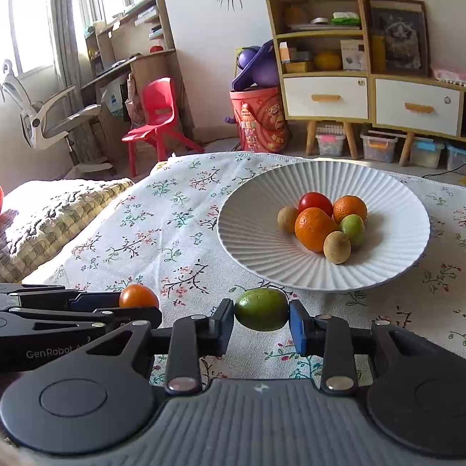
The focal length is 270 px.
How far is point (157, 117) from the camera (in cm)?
131.7
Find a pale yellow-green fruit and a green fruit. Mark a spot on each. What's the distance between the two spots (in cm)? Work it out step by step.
Pale yellow-green fruit: at (337, 245), depth ~ 21.3 cm
Green fruit: at (261, 309), depth ~ 13.2 cm
Gap in the image plane ~ 7.0 cm
Depth gap = 21.3 - 13.2 = 8.1 cm
Straight-line distance = sqrt(gap in the image plane**2 + depth gap**2) = sqrt(7.0**2 + 8.1**2) = 10.7 cm
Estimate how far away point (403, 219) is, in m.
0.235
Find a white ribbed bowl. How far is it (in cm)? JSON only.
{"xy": [249, 235], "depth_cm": 25.2}
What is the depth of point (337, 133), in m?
1.067
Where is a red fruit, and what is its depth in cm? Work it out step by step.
Location: (311, 199)
Edge pixels: (299, 201), (331, 205)
Apparent span = sqrt((331 - 299)**2 + (205 - 201)**2) = 32 px
True span ~ 3.4 cm
Depth = focal length * true span / apparent span = 270 * 3.4 / 32 = 28.7 cm
